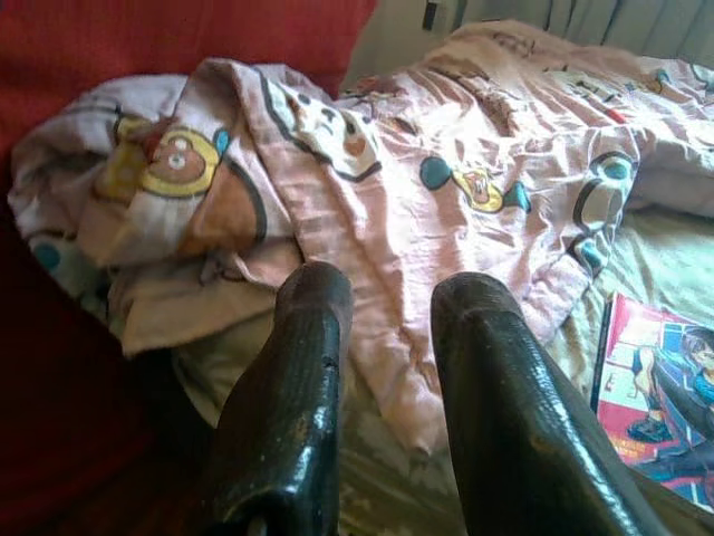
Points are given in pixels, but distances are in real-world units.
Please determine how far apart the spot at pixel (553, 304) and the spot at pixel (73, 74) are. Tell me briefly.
My estimate is 519 millimeters.
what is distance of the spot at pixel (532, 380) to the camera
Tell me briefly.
That's 61 millimeters.
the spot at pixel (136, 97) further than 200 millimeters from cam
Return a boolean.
True
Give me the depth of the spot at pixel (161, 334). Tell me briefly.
About 397 millimeters.
